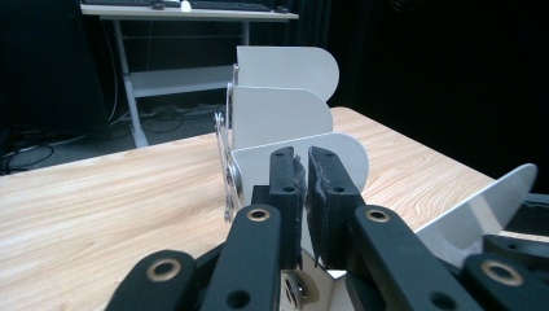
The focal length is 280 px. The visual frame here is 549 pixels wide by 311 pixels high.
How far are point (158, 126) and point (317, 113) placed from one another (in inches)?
69.58

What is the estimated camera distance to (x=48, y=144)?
1555mm

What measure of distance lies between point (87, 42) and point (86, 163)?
1.111 metres

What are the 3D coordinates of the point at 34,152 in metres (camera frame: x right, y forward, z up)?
(-1.276, 1.479, 0.020)

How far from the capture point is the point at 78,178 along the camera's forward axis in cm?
36.6

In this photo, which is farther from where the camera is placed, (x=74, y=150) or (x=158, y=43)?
(x=158, y=43)

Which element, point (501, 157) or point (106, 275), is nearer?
point (106, 275)

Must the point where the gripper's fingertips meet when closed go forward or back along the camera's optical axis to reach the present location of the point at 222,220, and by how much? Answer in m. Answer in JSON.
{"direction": "forward", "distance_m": 0.207}

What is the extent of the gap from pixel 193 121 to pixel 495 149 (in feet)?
5.447

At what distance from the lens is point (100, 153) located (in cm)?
152.6

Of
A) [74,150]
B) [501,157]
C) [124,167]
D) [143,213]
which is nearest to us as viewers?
[143,213]

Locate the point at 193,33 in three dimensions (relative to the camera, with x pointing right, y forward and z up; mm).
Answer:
(-505, 1736, 762)

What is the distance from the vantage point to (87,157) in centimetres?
148.4

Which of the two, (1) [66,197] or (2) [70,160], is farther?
(2) [70,160]

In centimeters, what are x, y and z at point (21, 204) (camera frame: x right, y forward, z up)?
(-29.0, 31.9, -5.5)

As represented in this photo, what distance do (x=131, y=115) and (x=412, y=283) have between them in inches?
71.21

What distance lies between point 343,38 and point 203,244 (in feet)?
4.417

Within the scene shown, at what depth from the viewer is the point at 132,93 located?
5.162 feet

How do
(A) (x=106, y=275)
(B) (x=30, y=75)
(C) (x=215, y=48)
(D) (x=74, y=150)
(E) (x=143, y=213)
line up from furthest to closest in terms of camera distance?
(C) (x=215, y=48), (D) (x=74, y=150), (B) (x=30, y=75), (E) (x=143, y=213), (A) (x=106, y=275)

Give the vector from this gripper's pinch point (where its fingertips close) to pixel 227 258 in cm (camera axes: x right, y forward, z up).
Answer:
(-1.9, -5.7, -1.3)

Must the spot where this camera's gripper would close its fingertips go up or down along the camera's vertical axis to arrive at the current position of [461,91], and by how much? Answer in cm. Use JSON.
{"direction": "up", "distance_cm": 26.7}

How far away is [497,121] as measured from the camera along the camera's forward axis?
1.021 m

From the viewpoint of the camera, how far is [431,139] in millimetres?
1266

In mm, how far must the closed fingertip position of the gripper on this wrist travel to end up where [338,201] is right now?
38

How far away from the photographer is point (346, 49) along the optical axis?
1405 mm

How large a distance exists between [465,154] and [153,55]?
1.740 metres

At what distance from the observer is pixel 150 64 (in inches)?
68.11
